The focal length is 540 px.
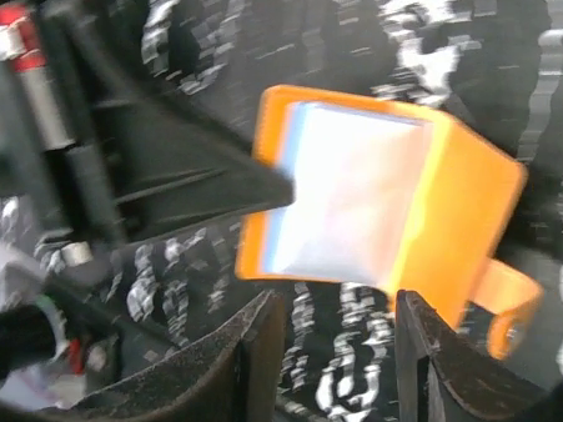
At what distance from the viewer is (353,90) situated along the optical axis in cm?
31.2

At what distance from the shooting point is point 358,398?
0.342 metres

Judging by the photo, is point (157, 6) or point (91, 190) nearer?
point (91, 190)

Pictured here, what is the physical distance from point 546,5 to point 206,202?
180 millimetres

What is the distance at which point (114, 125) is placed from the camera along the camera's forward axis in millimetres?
228

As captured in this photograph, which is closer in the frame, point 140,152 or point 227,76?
point 140,152

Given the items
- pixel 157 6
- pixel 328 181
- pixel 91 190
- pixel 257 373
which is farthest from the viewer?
pixel 157 6

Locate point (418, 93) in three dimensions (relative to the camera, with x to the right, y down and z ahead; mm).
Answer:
(74, -63, 285)

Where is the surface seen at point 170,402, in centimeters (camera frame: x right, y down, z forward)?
(-1.5, 2.6, 7.4)

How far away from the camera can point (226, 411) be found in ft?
0.289

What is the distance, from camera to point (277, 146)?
25.3 cm

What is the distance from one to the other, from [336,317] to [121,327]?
245mm

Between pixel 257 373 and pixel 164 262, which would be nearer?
pixel 257 373

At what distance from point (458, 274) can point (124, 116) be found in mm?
162

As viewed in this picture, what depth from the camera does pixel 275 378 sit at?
5.29 inches

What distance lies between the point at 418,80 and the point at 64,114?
17.1 centimetres

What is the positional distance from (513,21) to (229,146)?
0.146 m

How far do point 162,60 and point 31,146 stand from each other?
22.0 cm

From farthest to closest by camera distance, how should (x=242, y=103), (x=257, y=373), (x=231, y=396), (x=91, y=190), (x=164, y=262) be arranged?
(x=164, y=262), (x=242, y=103), (x=91, y=190), (x=257, y=373), (x=231, y=396)

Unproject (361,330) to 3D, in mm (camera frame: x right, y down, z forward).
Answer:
(50, 75, 333)

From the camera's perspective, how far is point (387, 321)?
12.55 inches

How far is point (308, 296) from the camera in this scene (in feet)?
1.171

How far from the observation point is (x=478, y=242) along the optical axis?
245mm
